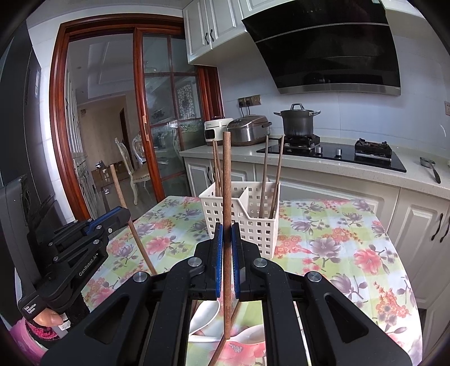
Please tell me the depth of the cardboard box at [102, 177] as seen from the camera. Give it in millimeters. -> That's 4461 mm.
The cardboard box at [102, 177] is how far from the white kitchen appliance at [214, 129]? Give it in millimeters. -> I get 4892 mm.
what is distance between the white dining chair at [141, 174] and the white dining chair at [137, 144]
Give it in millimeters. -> It's about 997 mm.
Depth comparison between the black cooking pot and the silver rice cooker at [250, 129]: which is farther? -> The silver rice cooker, I'd say.
